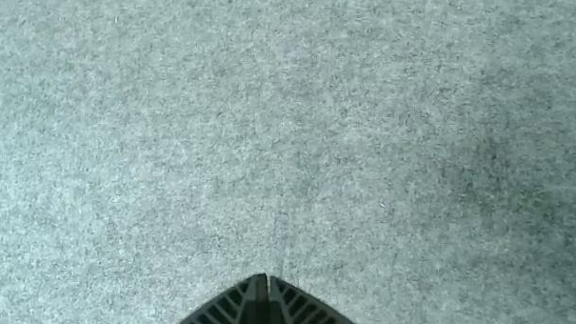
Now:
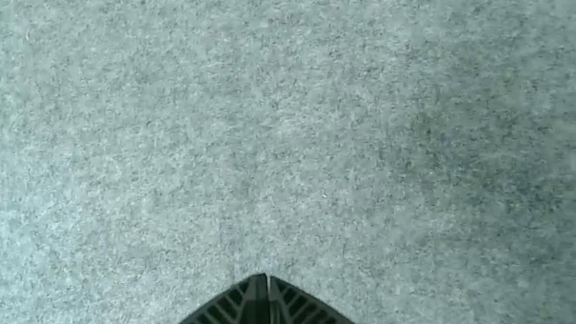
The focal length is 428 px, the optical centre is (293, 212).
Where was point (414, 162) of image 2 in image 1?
[476, 184]
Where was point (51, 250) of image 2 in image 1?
[110, 221]
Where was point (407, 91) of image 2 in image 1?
[477, 115]
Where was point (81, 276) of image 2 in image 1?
[134, 250]
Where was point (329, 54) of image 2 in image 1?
[404, 71]
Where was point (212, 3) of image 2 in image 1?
[297, 9]
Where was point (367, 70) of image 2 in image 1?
[440, 90]
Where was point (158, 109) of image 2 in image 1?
[230, 102]
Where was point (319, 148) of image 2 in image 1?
[382, 158]
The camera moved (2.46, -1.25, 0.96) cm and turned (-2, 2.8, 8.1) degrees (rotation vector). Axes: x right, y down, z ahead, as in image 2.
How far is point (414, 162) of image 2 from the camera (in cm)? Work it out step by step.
In image 1: (476, 184)
Lens distortion: small
Without the rotation = (476, 184) rotated by (2, -2.8, -8.1) degrees = (446, 146)
Shift in x = 446 − 414 = 32 px
Pixels from centre = 446 − 293 = 153 px
Depth = (focal length × move right − pixels from centre × move ahead) ÷ shift = (428 × 2.46 − 153 × 0.96) ÷ 32 = (1052.88 − 146.88) ÷ 32 = 906 ÷ 32 = 28.3 cm
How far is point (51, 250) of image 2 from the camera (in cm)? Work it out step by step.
In image 1: (110, 221)
Lens distortion: small
Without the rotation = (110, 221) rotated by (2, -2.8, -8.1) degrees = (87, 234)
Shift in x = 87 − 51 = 36 px
Pixels from centre = 87 − 293 = -206 px
Depth = (focal length × move right − pixels from centre × move ahead) ÷ shift = (428 × 2.46 − (-206) × 0.96) ÷ 36 = (1052.88 − (-197.76)) ÷ 36 = 1250.64 ÷ 36 = 34.7 cm
